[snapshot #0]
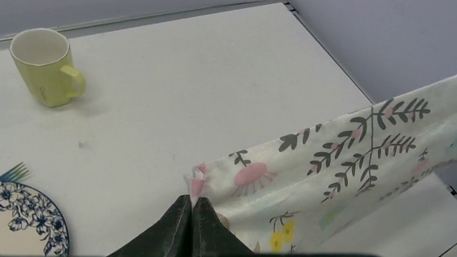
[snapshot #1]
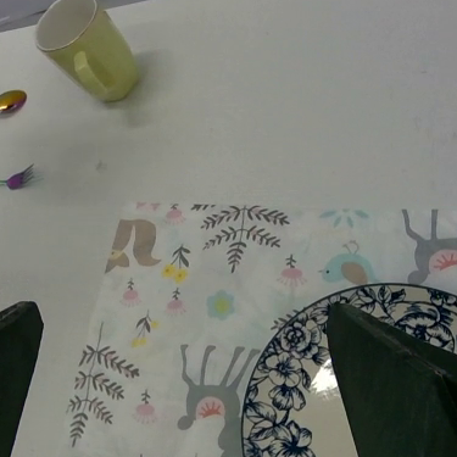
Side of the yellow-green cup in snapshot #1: left.
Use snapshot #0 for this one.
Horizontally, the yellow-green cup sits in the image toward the left.
